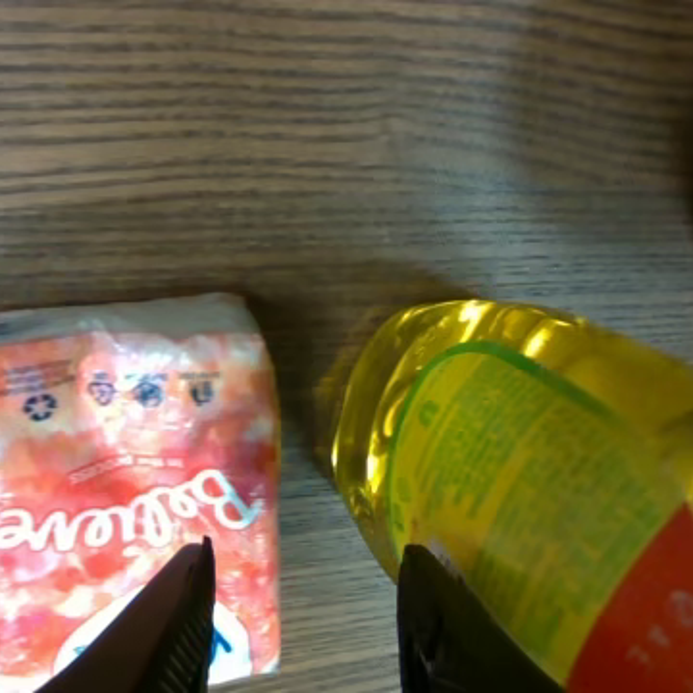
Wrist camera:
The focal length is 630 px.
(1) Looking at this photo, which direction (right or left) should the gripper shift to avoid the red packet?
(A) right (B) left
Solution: A
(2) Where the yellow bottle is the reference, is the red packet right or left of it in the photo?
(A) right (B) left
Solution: B
